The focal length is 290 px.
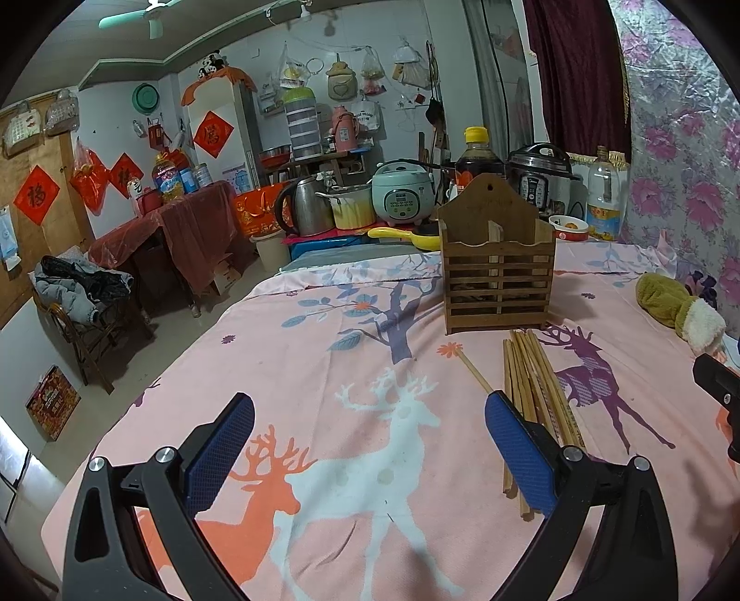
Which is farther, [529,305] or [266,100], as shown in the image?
[266,100]

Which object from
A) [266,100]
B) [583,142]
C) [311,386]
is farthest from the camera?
[266,100]

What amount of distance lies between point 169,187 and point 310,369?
1.68m

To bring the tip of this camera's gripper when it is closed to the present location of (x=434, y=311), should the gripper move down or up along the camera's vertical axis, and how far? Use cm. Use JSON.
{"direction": "up", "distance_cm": 3.9}

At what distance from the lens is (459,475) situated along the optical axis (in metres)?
0.19

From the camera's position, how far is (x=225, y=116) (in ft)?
5.52

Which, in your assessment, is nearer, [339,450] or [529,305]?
[339,450]

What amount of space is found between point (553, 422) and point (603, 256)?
53.4cm

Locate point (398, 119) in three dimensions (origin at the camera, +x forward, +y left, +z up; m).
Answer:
(1.966, -0.225, 1.629)

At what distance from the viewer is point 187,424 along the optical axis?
25.7 centimetres

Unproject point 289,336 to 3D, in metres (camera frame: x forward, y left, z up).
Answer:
(0.402, 0.119, -0.032)

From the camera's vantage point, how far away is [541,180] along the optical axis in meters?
0.74

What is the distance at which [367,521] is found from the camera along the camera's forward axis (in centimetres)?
16.3

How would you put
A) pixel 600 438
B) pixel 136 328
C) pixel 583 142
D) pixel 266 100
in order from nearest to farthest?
1. pixel 600 438
2. pixel 583 142
3. pixel 136 328
4. pixel 266 100

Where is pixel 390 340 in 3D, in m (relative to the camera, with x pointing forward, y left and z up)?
(0.357, -0.024, -0.032)

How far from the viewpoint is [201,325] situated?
1.55 meters

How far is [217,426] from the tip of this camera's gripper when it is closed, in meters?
0.07

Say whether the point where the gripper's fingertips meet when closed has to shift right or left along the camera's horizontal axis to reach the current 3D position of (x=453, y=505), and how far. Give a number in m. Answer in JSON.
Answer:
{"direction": "right", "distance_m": 0.059}

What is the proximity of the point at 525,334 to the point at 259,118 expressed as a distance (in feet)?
8.91

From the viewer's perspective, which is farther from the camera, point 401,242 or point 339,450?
point 401,242

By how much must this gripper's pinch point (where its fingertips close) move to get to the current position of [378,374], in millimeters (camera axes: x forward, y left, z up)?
(176, -8, -30)

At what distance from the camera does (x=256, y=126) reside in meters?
2.00

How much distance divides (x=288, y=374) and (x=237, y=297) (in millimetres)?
1689

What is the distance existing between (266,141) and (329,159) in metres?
0.81

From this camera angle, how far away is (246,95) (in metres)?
1.74

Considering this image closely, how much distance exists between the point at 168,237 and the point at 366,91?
188.3 cm

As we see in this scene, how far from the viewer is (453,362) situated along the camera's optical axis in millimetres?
307
